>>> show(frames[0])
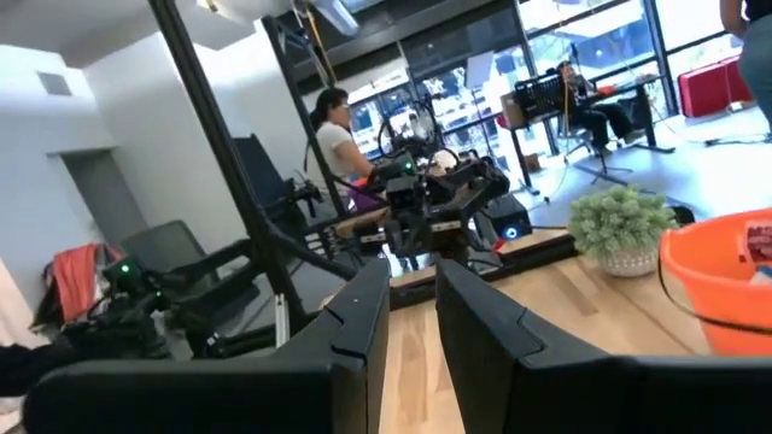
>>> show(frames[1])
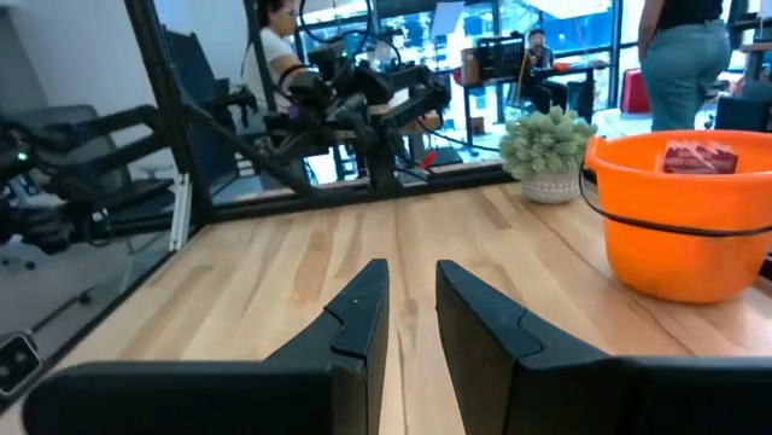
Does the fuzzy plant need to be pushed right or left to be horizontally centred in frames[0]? left
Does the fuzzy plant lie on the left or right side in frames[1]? right
